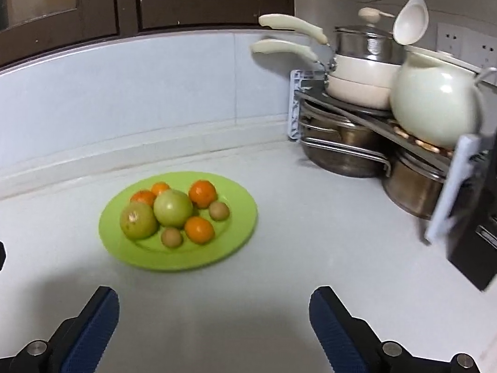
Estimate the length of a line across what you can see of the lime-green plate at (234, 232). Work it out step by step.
Real size ~ 21.6 cm
Opposite edges: (99, 221), (255, 221)
Size in pixels = 255 - 99 = 156 px
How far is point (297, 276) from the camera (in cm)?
31.5
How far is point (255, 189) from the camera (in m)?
0.469
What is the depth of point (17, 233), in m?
0.394
